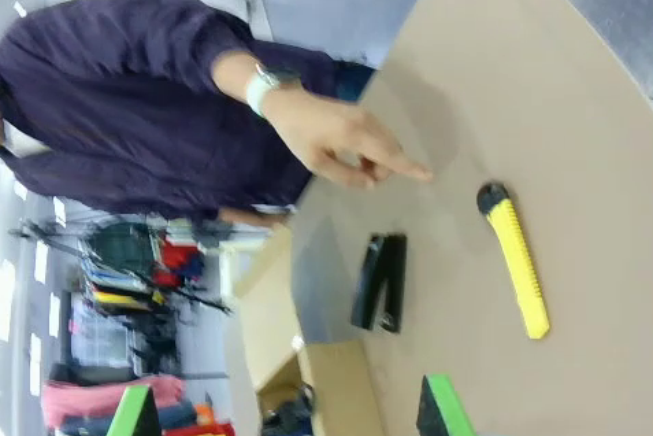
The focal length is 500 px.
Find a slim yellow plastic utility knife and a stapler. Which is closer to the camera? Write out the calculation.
Slim yellow plastic utility knife: pixel (493, 199), depth ~ 41.6 cm
Stapler: pixel (383, 263), depth ~ 56.0 cm
Comparison: 41.6 < 56.0
Closer: slim yellow plastic utility knife
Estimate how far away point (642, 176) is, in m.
0.285
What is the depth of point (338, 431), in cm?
58.6
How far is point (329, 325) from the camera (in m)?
0.752
